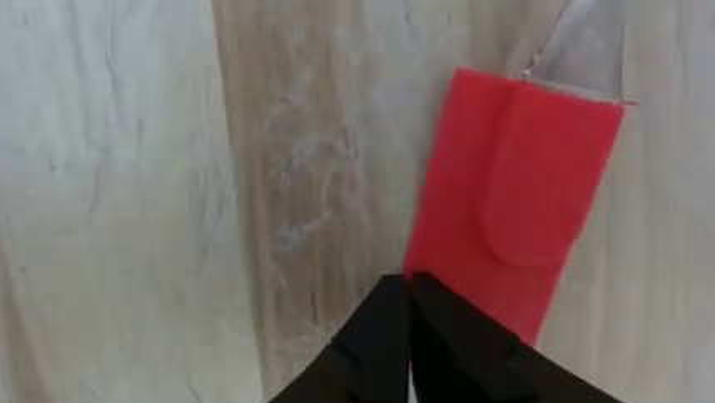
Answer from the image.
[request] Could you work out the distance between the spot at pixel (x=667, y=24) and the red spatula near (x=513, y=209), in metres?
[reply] 0.051 metres
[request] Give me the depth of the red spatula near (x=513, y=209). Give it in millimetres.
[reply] 100 millimetres
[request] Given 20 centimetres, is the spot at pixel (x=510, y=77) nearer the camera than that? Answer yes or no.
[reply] Yes
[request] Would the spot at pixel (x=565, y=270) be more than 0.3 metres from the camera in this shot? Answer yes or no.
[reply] No
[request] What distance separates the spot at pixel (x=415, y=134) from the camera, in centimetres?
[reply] 10.4 centimetres
